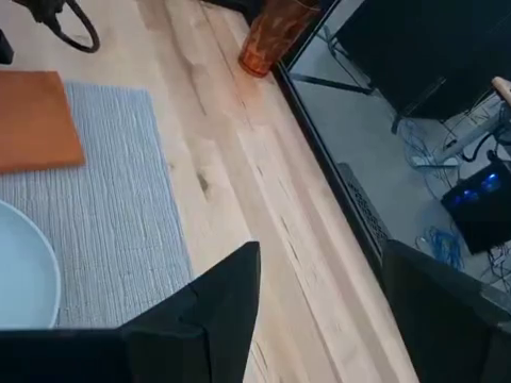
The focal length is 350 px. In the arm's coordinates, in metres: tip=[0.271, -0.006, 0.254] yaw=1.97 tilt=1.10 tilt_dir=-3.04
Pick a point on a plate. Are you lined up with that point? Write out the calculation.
Plate: at (2, 275)
Going straight down, the gripper lands at: (144, 380)
Error right in the image: about -0.130 m
Error up in the image: about 0.066 m
Image right, in the arm's axes = (cos(yaw), sin(yaw)) = (cos(1.97), sin(1.97)) = (-0.389, 0.921)
Image up, in the arm's axes = (-sin(yaw), cos(yaw)) = (-0.921, -0.389)
Move = error right * image right + error up * image up = -0.130 * (-0.389, 0.921) + 0.066 * (-0.921, -0.389) = (-0.010, -0.145) m
Goal = tip + move = (0.271, -0.006) + (-0.010, -0.145) = (0.261, -0.151) m
Distance to move = sqrt((-0.010)^2 + (-0.145)^2) = 0.145 m
Lined up (within 0.02 m)? 0.145 >= 0.02, so no
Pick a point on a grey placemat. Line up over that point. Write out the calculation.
Grey placemat: at (99, 205)
Going straight down, the gripper lands at: (144, 380)
Error right in the image: about -0.083 m
Error up in the image: about 0.155 m
Image right, in the arm's axes = (cos(yaw), sin(yaw)) = (cos(1.97), sin(1.97)) = (-0.389, 0.921)
Image up, in the arm's axes = (-sin(yaw), cos(yaw)) = (-0.921, -0.389)
Move = error right * image right + error up * image up = -0.083 * (-0.389, 0.921) + 0.155 * (-0.921, -0.389) = (-0.110, -0.137) m
Goal = tip + move = (0.271, -0.006) + (-0.110, -0.137) = (0.161, -0.143) m
Distance to move = sqrt((-0.110)^2 + (-0.137)^2) = 0.176 m
Lined up to begin with (within 0.02 m)? 0.176 >= 0.02, so no
